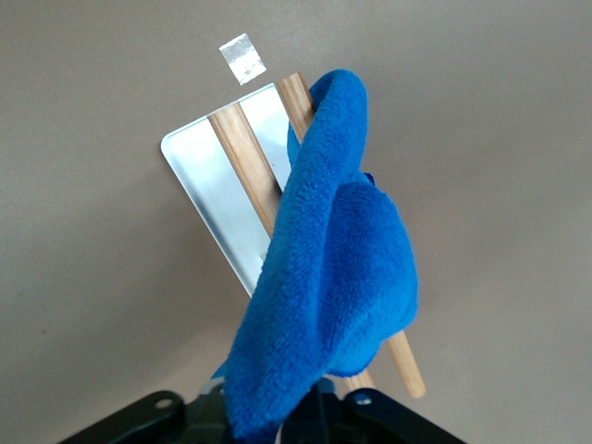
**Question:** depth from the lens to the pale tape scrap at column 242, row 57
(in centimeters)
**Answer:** about 26.8 cm

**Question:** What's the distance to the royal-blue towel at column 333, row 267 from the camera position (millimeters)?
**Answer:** about 130 mm

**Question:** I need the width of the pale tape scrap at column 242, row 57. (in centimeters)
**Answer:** about 2.3 cm

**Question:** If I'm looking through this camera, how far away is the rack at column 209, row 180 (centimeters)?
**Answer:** about 27.7 cm

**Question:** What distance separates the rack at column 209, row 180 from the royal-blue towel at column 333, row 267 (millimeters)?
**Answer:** about 175 mm

